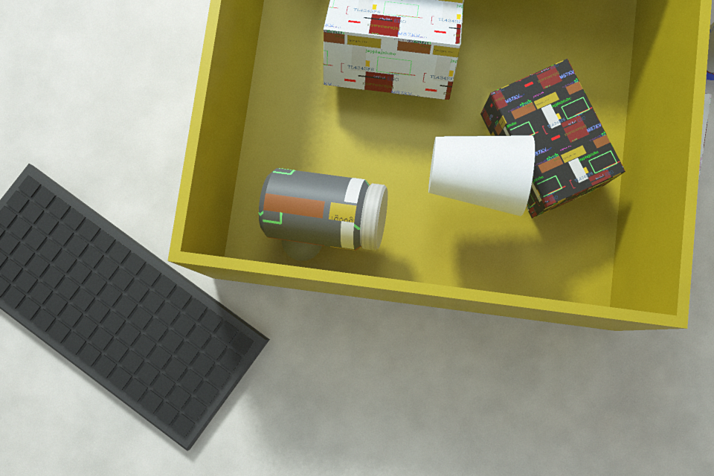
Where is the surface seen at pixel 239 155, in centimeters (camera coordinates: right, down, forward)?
(-11.9, -8.4, 76.8)

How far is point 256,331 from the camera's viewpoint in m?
0.74

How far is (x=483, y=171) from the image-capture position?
0.64 meters

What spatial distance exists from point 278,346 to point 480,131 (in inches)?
11.62

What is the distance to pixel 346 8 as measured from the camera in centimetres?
70.2

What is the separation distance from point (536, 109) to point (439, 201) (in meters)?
0.13

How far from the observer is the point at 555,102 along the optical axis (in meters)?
0.70

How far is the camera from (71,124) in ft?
2.56

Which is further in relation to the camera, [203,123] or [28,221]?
[28,221]

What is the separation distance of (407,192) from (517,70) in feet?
0.56

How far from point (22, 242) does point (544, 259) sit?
0.52 metres

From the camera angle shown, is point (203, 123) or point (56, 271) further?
point (56, 271)

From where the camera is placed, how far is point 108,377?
2.400 feet

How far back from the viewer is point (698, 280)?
74.7cm

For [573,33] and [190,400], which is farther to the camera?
[573,33]

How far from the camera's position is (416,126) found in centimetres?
77.0

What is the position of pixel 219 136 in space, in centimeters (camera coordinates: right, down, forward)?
(-12.1, -8.9, 66.8)
